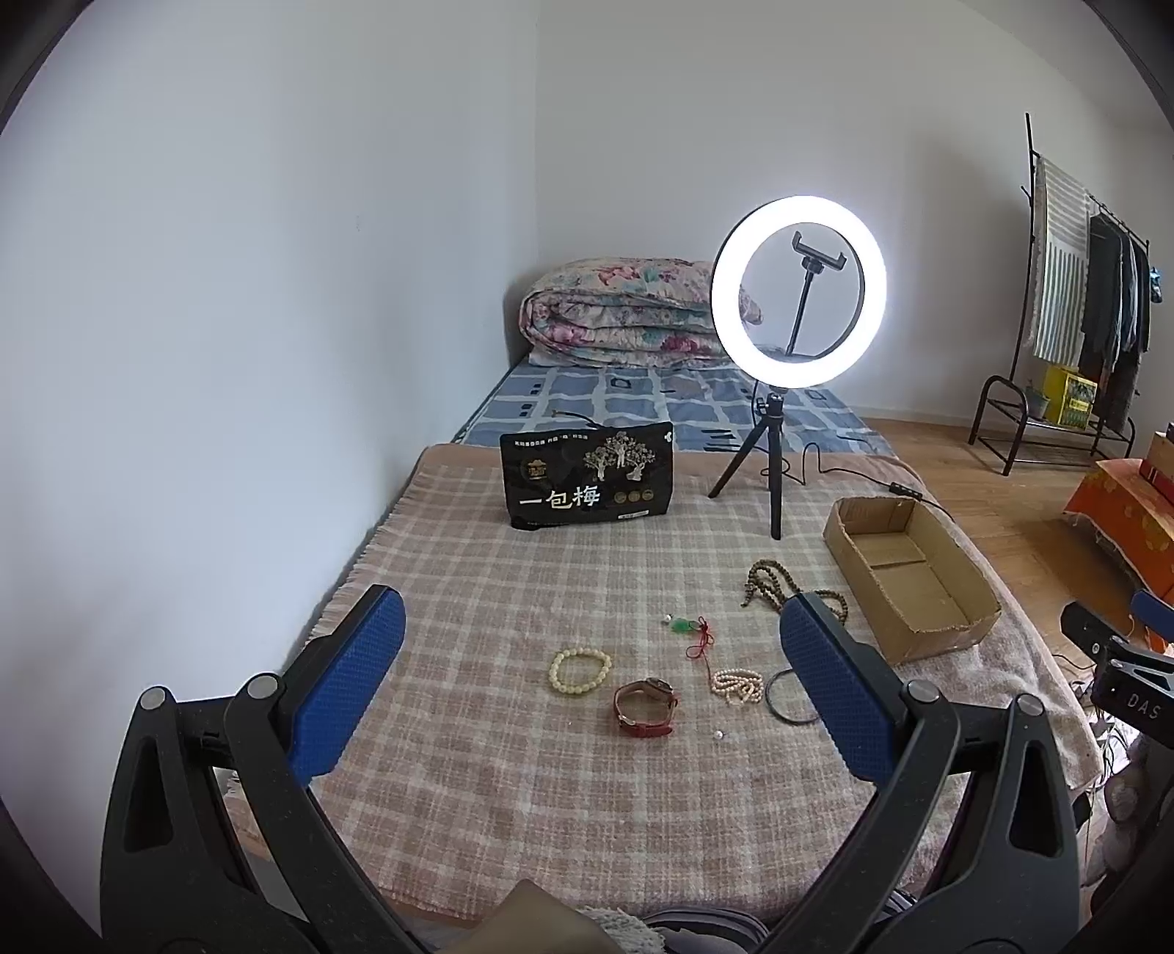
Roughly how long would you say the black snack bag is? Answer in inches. ~9.3 inches.
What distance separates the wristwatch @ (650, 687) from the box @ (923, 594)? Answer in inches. ~15.6 inches.
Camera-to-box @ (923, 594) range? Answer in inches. ~18.2 inches.
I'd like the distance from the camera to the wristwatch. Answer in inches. ~15.3 inches.
